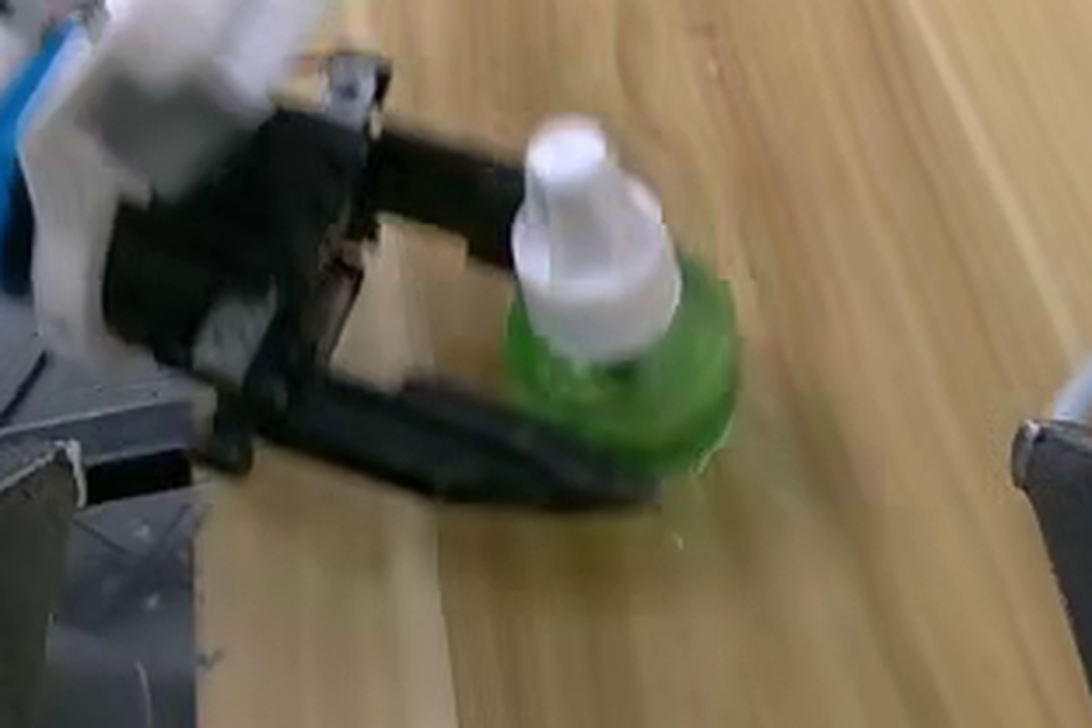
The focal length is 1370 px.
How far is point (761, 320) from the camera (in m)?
0.331
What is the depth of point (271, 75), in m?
0.241
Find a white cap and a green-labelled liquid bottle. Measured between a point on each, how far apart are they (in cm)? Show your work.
White cap: at (596, 264), depth ≈ 26.4 cm
Green-labelled liquid bottle: at (621, 327), depth ≈ 27.3 cm
Gap in the image plane ≈ 1.3 cm
Depth gap = 27.3 - 26.4 = 0.9 cm
Distance = √(gap in the image plane² + depth gap²) = √(1.3² + 0.9²) = 1.6 cm
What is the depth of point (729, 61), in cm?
37.9
